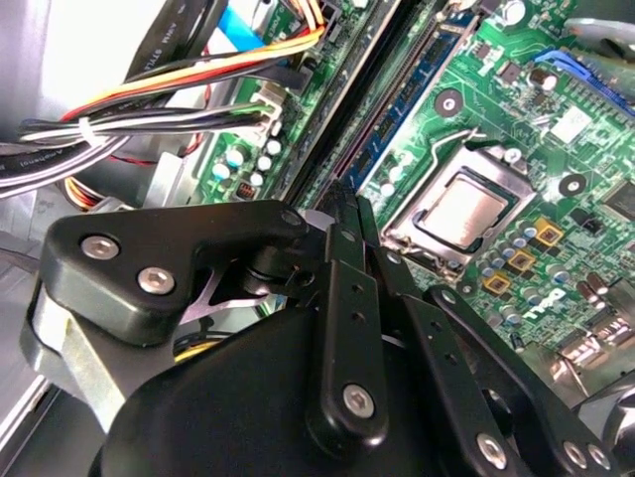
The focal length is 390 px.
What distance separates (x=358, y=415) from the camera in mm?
63

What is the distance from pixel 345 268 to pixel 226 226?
1.28 inches

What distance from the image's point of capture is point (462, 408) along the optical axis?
0.075 meters

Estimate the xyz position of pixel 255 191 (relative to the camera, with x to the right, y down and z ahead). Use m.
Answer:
(-0.029, -0.021, 0.186)

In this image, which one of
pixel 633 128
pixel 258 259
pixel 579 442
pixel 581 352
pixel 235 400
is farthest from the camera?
pixel 581 352

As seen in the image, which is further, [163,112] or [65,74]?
[65,74]

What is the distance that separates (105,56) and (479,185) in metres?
0.181

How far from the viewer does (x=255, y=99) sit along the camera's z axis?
14.6 centimetres

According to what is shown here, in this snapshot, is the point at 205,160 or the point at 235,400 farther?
the point at 205,160

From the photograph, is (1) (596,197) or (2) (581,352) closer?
(1) (596,197)

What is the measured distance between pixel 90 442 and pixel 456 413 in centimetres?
21.1

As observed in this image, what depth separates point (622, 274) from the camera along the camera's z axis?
0.695ft

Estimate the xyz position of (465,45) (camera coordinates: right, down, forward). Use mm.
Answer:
(59, -75, 154)

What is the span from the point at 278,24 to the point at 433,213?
0.108 m

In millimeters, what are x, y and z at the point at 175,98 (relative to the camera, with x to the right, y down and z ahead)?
(-66, -64, 183)

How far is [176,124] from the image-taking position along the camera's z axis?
12.7 centimetres

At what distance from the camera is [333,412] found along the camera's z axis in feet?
0.203

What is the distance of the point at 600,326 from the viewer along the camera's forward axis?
0.752ft

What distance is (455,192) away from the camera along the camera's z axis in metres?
0.183

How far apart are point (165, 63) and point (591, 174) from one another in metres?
0.187

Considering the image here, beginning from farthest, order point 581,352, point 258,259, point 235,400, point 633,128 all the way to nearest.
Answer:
1. point 581,352
2. point 633,128
3. point 258,259
4. point 235,400

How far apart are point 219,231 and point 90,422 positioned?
18.3 centimetres

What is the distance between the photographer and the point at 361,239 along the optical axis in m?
0.135
